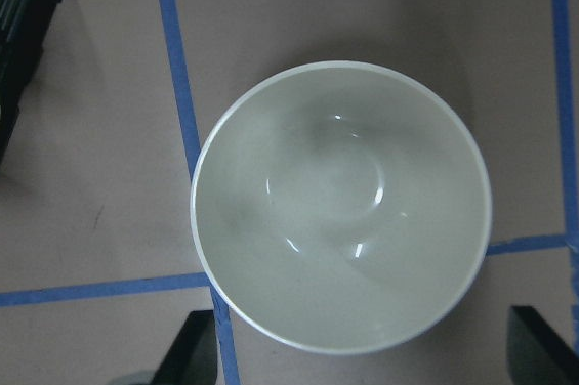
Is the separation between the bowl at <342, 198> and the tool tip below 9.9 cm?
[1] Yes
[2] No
[2] No
